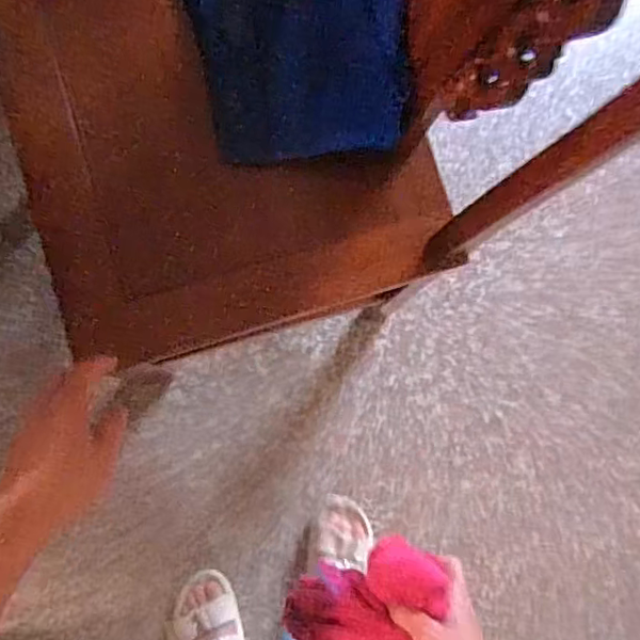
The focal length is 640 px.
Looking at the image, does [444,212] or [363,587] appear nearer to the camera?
[363,587]

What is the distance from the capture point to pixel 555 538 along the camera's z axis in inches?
43.37

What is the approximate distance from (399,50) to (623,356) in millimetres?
783

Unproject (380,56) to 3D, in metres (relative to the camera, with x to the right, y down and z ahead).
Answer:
(0.056, -0.249, 0.623)

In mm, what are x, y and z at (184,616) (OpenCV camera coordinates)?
(-214, 465, 986)

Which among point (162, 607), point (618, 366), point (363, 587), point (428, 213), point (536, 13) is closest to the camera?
point (536, 13)

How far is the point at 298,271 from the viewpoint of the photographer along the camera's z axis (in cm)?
71.9

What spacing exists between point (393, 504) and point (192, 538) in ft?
1.111

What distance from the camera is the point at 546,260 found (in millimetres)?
1168

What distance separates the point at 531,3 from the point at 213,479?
835mm

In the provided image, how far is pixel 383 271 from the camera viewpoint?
0.702m

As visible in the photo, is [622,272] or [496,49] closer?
[496,49]

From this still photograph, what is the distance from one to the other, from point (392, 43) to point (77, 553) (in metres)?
0.887

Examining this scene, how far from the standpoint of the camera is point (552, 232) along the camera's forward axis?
1.168 m

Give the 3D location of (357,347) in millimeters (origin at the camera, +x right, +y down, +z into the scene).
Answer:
(64, 48, 1117)

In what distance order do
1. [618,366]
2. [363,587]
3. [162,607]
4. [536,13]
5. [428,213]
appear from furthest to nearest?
[618,366] > [162,607] > [428,213] > [363,587] > [536,13]

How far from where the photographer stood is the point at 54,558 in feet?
3.315

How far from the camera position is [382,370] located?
3.673 ft

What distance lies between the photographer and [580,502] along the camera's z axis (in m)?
1.118

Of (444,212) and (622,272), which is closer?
(444,212)

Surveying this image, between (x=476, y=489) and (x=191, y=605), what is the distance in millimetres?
508

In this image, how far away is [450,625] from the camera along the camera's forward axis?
50.8 centimetres

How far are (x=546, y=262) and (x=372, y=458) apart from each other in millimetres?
465
